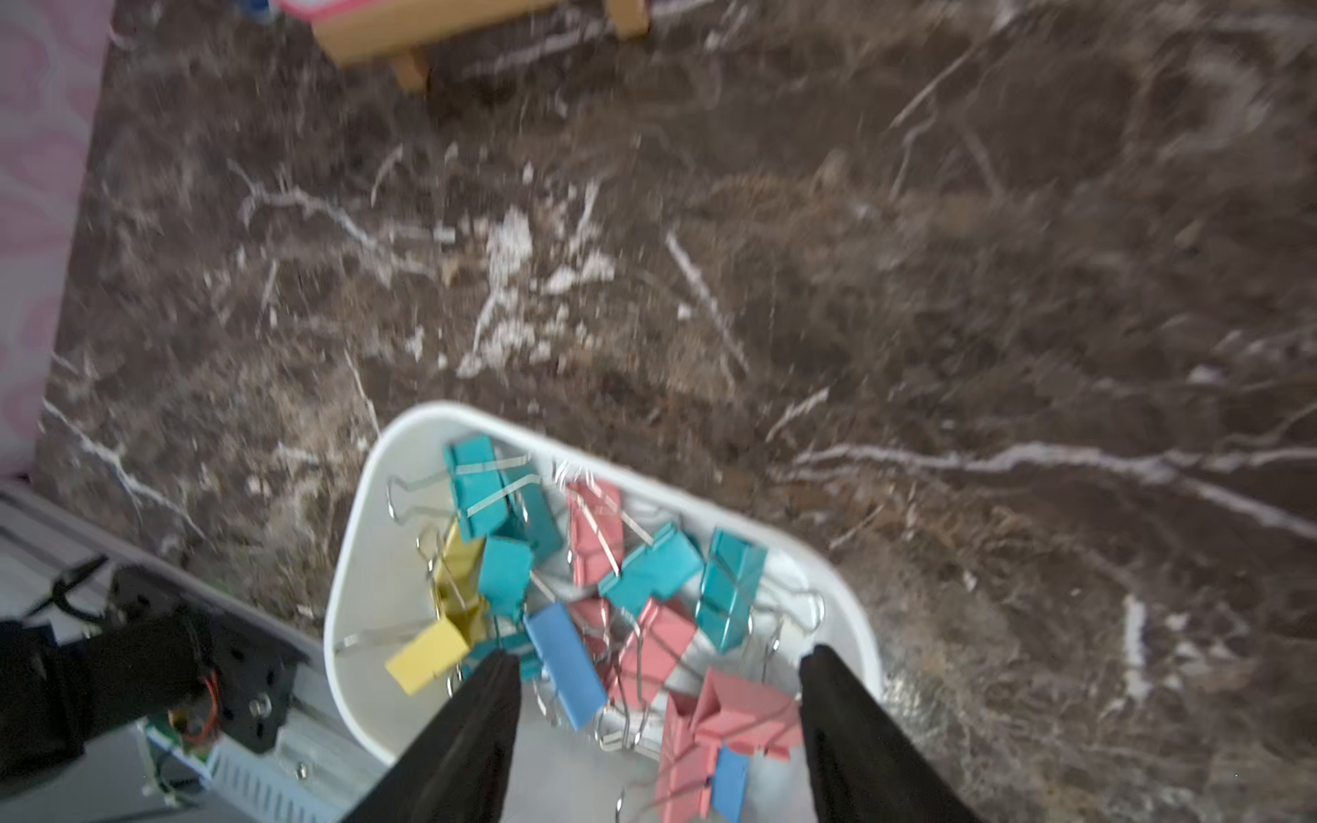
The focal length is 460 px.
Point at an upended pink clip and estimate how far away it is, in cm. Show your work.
Pixel: (665, 629)
Edge pixels: (627, 705), (676, 608)
Apparent span = √((676 − 627)² + (705 − 608)²) = 109 px
True span ≈ 5.3 cm
Distance = focal length × true span / apparent span = 460 × 5.3 / 109 = 22.4 cm
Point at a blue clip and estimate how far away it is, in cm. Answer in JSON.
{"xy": [551, 629], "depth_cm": 21.8}
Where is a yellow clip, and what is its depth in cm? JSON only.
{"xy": [436, 649], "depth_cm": 22.3}
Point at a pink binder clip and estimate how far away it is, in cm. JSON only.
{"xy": [748, 715], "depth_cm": 20.6}
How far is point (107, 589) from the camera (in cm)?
36.8
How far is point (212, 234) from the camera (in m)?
0.371
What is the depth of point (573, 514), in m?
0.237
